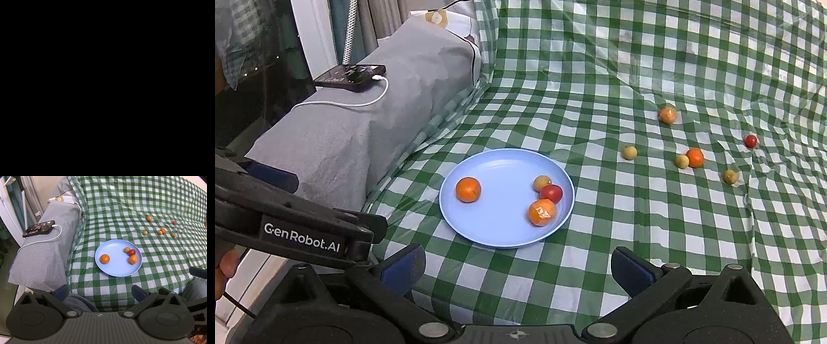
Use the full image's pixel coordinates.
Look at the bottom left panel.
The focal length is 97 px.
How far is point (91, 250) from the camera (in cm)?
43.4
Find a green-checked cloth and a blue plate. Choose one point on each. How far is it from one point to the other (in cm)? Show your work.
Green-checked cloth: at (116, 208), depth ≈ 60.7 cm
Blue plate: at (113, 272), depth ≈ 37.1 cm
Gap in the image plane ≈ 43.1 cm
Depth gap = 60.7 - 37.1 = 23.6 cm
Distance = √(gap in the image plane² + depth gap²) = √(43.1² + 23.6²) = 49.1 cm
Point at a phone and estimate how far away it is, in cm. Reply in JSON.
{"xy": [39, 228], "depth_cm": 31.5}
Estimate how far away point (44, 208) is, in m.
0.784
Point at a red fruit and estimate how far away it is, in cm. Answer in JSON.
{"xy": [131, 252], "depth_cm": 39.8}
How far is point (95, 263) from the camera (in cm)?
40.1
